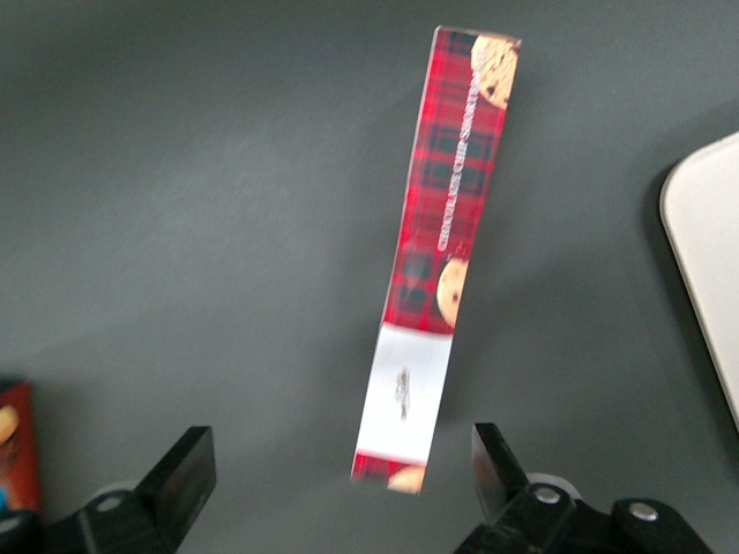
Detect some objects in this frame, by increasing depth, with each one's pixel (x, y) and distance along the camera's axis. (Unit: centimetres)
- red plaid cookie box: [470, 74]; 19.9 cm
- white plastic tray: [700, 197]; 28.8 cm

